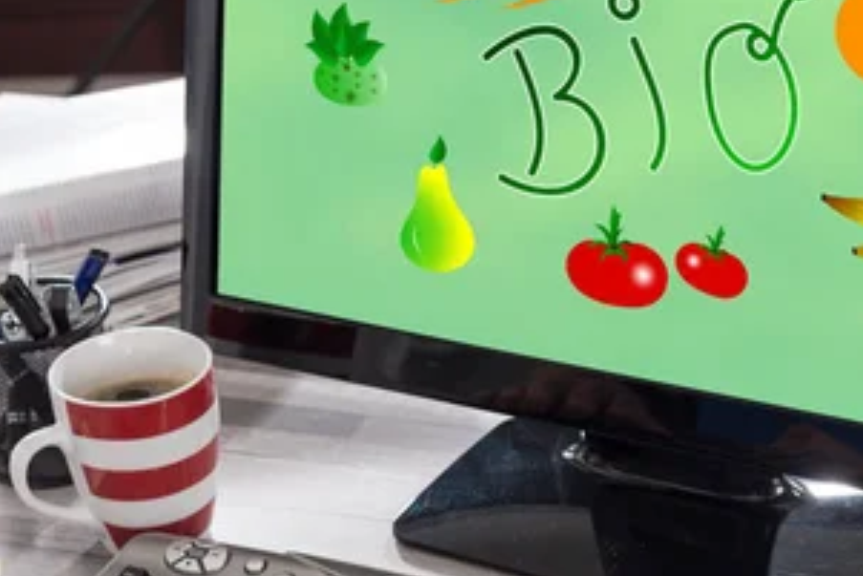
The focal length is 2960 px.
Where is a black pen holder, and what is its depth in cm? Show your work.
Pixel: (24, 388)
Edge pixels: (1, 482), (50, 279)
Size in the image = sqrt((50 - 1)^2 + (482 - 279)^2) = 209 px
Real size ≈ 10.2 cm
Distance = focal length * real size / size in the image = 2960 * 10.2 / 209 = 144.5 cm
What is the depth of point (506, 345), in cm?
136.7
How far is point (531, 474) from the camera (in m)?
1.430
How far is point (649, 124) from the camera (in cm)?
130.6
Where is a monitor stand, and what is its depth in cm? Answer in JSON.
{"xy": [660, 525], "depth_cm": 138.0}
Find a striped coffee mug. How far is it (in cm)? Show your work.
Pixel: (133, 434)
Edge pixels: (116, 548), (144, 328)
Size in the image = sqrt((144 - 116)^2 + (548 - 328)^2) = 222 px
Real size ≈ 10.3 cm
Distance = focal length * real size / size in the image = 2960 * 10.3 / 222 = 137.3 cm
